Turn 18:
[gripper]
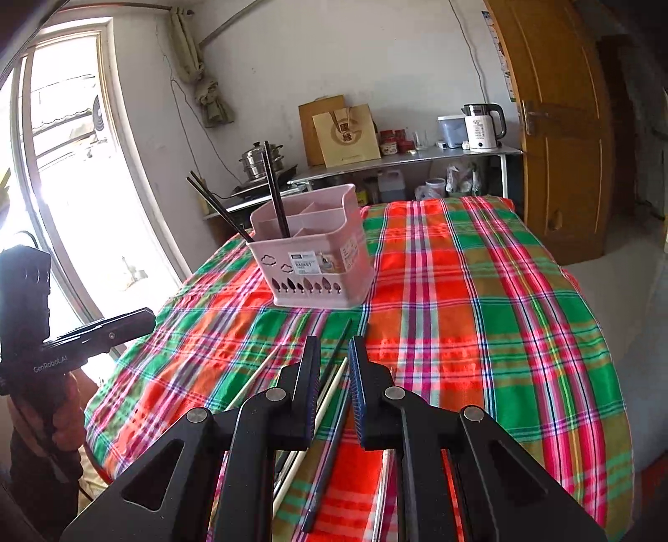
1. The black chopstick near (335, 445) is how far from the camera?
Around 18.8 centimeters
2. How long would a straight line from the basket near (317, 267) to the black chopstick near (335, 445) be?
Around 20.6 centimeters
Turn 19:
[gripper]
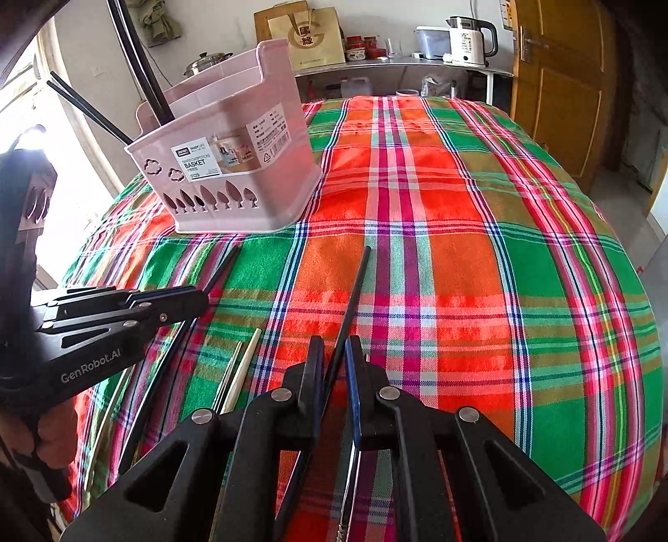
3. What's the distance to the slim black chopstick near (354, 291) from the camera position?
Around 14.6 centimeters
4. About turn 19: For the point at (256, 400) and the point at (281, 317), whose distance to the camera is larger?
The point at (281, 317)
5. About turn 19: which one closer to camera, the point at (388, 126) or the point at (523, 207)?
The point at (523, 207)
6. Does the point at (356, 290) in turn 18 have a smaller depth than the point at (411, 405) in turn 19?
No
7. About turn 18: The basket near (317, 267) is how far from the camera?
Around 31.9 centimeters
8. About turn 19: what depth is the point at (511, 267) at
Around 13.2 centimeters
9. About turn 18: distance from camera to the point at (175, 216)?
Around 127.8 centimeters
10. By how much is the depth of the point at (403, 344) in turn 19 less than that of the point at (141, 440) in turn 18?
8.9 centimeters
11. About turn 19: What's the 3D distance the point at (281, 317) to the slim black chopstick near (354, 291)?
Around 4.5 centimeters
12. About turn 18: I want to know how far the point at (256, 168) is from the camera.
Around 138.7 centimeters
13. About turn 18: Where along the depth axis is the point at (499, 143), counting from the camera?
Around 96.6 centimeters
